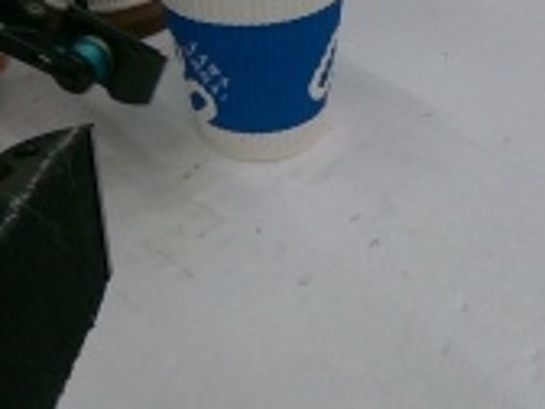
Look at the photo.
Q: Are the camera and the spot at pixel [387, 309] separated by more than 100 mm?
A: Yes
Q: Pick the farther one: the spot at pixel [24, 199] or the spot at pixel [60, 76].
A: The more distant is the spot at pixel [60, 76].
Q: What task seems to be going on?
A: A robot gripper seems to be reaching toward a paper cup, perhaps to pick it up.
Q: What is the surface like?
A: A white, slightly scuffed surface
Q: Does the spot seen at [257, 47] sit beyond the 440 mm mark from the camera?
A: No
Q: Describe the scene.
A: A white paper cup with a wide blue band and white markings stands near the top of a pale, slightly marked surface. Dark gripper parts come in from the left, one of them with a teal ring. Part of a brown rounded object shows at the top left.
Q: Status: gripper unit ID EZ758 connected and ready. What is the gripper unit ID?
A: EZ758
